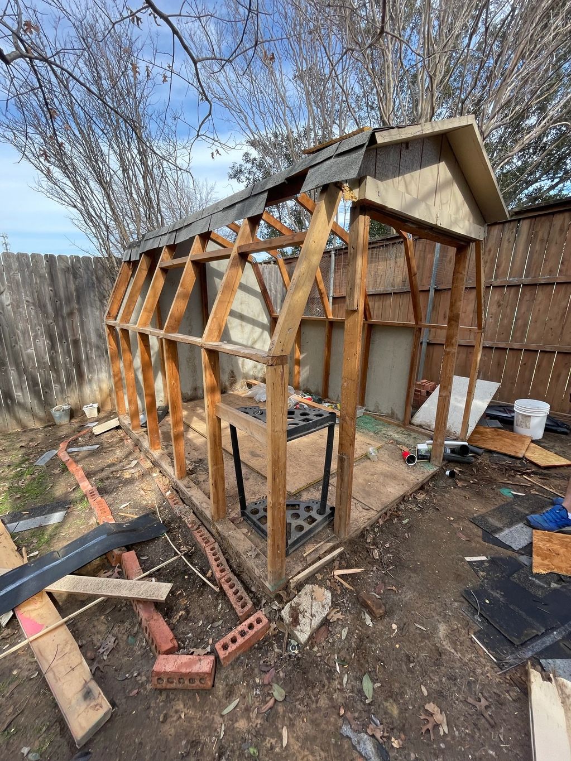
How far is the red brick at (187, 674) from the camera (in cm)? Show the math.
Edge pixels: (151, 672), (215, 673)
Actual span ~ 32.5 cm
Apparent span = sqrt((215 - 151)**2 + (673 - 672)**2) = 64 px
Focal length ~ 290 px
Distance from the camera = focal length * actual span / apparent span = 290 * 32.5 / 64 = 147.3 cm
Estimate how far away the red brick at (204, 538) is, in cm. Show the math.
Edge pixels: (197, 526), (215, 552)
Actual span ~ 25.1 cm
Apparent span = sqrt((215 - 197)**2 + (552 - 526)**2) = 32 px
Distance from the camera = focal length * actual span / apparent span = 290 * 25.1 / 32 = 227.5 cm
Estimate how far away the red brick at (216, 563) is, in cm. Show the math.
Edge pixels: (205, 545), (222, 584)
Actual span ~ 30.8 cm
Apparent span = sqrt((222 - 205)**2 + (584 - 545)**2) = 43 px
Distance from the camera = focal length * actual span / apparent span = 290 * 30.8 / 43 = 207.7 cm
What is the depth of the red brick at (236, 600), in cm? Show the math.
Edge pixels: (224, 574), (249, 617)
Actual span ~ 31.9 cm
Apparent span = sqrt((249 - 224)**2 + (617 - 574)**2) = 50 px
Distance from the camera = focal length * actual span / apparent span = 290 * 31.9 / 50 = 185.0 cm
